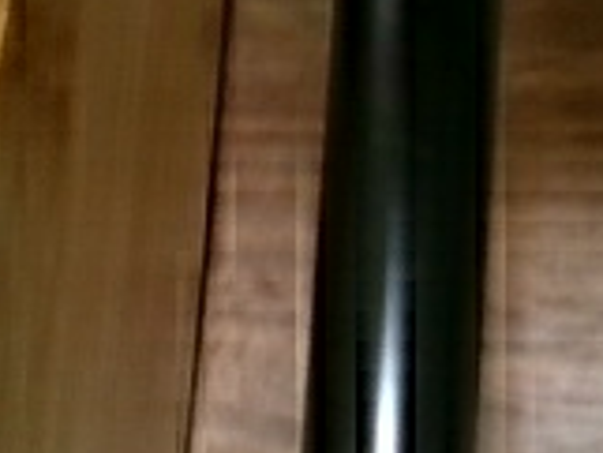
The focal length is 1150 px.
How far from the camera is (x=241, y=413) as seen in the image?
0.694 feet

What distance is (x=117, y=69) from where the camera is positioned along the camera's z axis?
0.173 metres

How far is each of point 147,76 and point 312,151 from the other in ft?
0.133

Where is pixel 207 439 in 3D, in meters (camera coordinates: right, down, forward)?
(-0.017, 0.038, 0.212)

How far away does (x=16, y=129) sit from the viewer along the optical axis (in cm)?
14.5

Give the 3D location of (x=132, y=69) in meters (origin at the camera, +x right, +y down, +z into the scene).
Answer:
(-0.026, -0.024, 0.178)

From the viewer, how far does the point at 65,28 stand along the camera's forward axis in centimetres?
15.6

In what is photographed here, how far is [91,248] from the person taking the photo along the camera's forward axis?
16.7 cm

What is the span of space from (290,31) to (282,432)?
0.074m

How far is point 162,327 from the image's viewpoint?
19.4 cm

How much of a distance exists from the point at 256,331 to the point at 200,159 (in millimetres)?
33

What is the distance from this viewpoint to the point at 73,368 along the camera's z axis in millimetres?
163

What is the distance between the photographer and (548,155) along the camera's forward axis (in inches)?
7.91

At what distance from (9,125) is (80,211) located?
0.023 m

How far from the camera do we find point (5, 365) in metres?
0.145

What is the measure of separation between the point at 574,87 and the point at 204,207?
0.070m

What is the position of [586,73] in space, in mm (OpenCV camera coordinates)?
(50, -27, 201)

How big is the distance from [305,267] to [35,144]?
0.238 ft
